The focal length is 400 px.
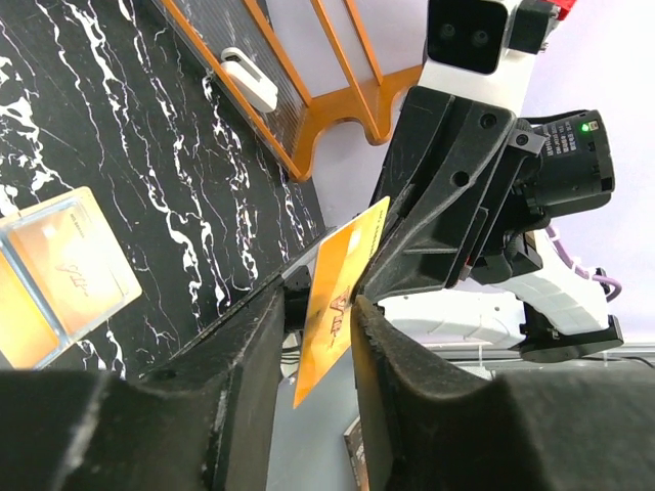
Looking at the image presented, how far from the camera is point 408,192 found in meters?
0.204

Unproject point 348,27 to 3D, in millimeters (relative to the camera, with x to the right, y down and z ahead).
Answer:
(43, -336, 605)

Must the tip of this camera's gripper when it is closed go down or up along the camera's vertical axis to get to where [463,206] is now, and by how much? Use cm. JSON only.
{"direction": "up", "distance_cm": 4.1}

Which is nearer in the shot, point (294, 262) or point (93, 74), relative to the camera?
point (93, 74)

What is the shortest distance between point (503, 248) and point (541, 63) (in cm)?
42.9

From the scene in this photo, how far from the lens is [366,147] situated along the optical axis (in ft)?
2.454

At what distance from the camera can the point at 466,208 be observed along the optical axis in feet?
0.693

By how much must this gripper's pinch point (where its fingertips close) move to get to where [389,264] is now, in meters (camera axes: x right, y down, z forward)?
(0.033, -0.012, 0.033)

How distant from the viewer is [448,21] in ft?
0.657

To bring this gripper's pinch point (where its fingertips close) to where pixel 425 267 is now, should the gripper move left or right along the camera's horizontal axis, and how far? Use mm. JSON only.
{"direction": "right", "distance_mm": 60}

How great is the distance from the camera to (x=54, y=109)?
1.038 ft

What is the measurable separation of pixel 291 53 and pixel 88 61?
0.411 m

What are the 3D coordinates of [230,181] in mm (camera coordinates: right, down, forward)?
(-116, -87, 521)

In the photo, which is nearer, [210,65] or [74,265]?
[74,265]

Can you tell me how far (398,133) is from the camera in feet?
0.698

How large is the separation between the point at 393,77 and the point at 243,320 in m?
0.649

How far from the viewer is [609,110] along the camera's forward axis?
0.586 m

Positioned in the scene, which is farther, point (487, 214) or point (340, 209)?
point (340, 209)

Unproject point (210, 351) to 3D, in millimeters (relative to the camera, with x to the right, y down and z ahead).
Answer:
(-24, 22, 88)

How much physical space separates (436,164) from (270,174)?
1.424 feet

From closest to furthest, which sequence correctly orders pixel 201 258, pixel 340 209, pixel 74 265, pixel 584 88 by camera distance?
pixel 74 265, pixel 201 258, pixel 584 88, pixel 340 209

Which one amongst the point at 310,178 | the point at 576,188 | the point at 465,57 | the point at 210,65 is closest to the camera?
the point at 465,57

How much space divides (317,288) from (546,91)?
0.623m

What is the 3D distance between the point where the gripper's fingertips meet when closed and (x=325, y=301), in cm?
0.4

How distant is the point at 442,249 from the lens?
211 mm

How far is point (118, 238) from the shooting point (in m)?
0.356

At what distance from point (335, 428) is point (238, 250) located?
0.390 meters
